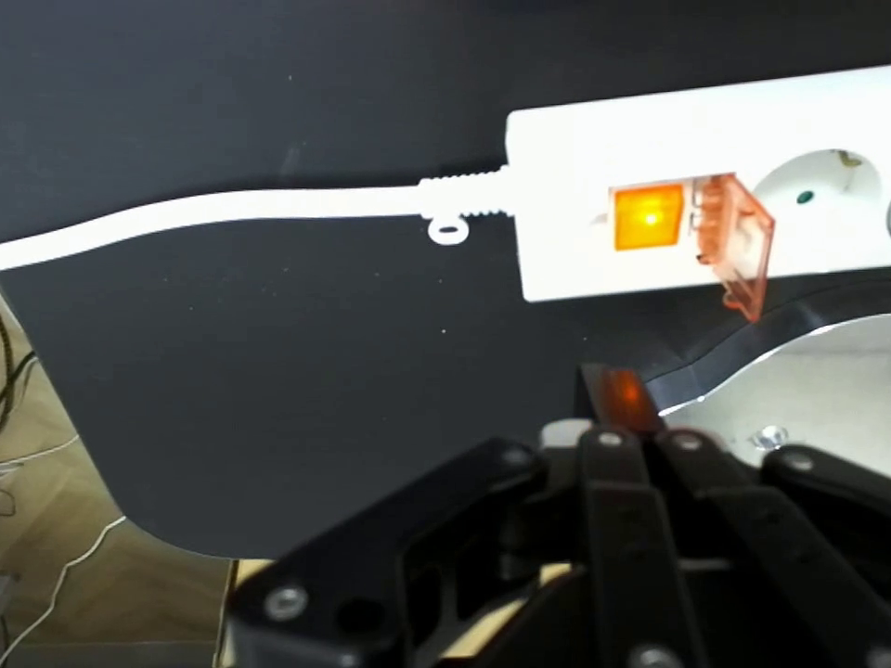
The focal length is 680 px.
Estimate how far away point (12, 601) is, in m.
1.911
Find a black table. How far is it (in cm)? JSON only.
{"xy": [290, 371], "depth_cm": 29.2}
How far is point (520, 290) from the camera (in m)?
0.265
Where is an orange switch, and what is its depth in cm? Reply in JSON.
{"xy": [648, 221], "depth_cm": 20.2}
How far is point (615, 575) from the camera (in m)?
0.084
